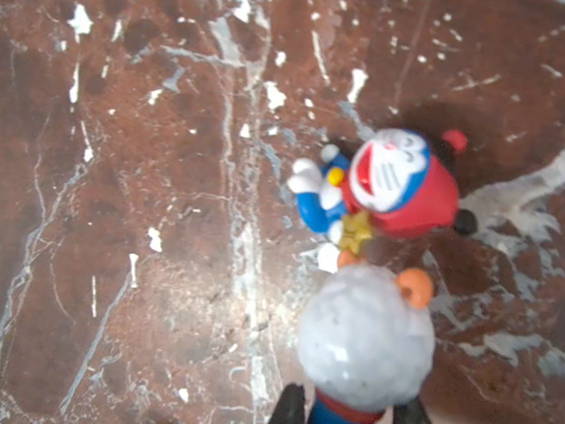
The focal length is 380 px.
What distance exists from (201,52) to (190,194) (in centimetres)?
4.7

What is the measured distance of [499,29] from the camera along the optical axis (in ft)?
0.33

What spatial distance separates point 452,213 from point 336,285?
0.116ft

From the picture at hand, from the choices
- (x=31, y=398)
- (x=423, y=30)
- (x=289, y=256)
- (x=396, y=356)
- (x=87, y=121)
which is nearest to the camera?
(x=396, y=356)

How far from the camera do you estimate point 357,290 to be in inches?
3.22

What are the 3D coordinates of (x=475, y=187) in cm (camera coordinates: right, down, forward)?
(6.0, -0.7, 11.0)

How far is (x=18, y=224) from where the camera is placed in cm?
17.7

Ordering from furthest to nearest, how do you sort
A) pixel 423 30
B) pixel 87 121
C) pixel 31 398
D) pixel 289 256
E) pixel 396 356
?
pixel 31 398 > pixel 87 121 > pixel 289 256 > pixel 423 30 > pixel 396 356

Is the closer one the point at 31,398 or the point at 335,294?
the point at 335,294

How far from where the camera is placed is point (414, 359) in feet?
0.26

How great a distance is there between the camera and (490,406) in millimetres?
116

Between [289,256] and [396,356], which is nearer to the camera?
[396,356]

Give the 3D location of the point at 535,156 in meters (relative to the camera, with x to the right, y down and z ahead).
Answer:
(0.075, -0.015, 0.102)

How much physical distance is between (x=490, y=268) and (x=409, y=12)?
0.08 metres

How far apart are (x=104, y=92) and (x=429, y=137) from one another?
0.395ft

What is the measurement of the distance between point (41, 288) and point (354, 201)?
0.14 m

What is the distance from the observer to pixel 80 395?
0.17 m

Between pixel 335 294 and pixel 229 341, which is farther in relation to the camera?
pixel 229 341

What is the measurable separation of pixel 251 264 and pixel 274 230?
0.049 feet

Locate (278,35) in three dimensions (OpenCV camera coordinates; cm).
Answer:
(-0.1, -5.5, 12.7)

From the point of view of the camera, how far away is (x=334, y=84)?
0.12 metres

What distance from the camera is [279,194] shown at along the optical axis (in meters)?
0.13

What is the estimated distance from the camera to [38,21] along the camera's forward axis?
0.529 feet
